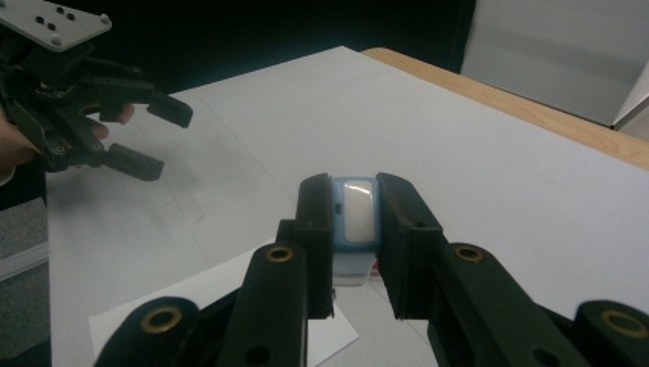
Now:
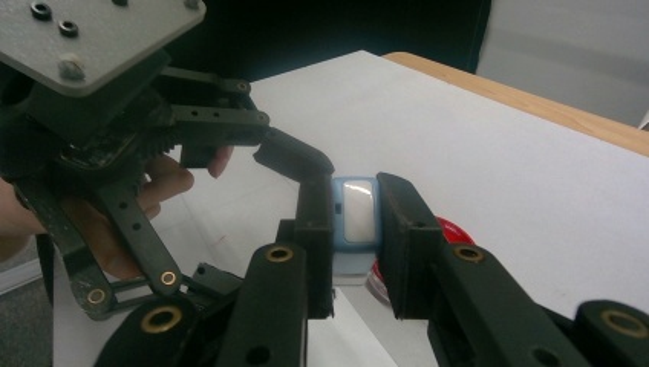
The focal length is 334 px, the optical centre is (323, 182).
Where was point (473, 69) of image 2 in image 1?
[457, 65]
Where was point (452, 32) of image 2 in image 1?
[436, 29]
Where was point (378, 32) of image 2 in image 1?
[363, 28]
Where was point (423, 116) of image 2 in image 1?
[393, 110]
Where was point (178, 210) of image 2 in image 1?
[160, 192]
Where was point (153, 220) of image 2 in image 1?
[140, 203]
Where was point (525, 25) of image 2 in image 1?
[509, 22]
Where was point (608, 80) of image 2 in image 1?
[586, 76]
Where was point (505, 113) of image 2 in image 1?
[468, 107]
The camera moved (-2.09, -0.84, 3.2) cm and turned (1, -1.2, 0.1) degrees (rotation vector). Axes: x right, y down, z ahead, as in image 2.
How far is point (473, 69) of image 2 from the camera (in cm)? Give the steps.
Match in image 1: (457, 65)
Lens distortion: small
Without the rotation = (457, 65) rotated by (-1, 1.2, -0.1) degrees = (464, 70)
Disparity in x = 464 − 473 = -9 px, too small to triangulate
Depth by eye ≈ 165.5 cm
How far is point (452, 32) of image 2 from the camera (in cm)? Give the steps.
Match in image 1: (436, 29)
Lens distortion: small
Without the rotation = (436, 29) rotated by (-1, 1.2, -0.1) degrees = (443, 35)
Disparity in x = 443 − 452 = -9 px, too small to triangulate
Depth by eye ≈ 123.7 cm
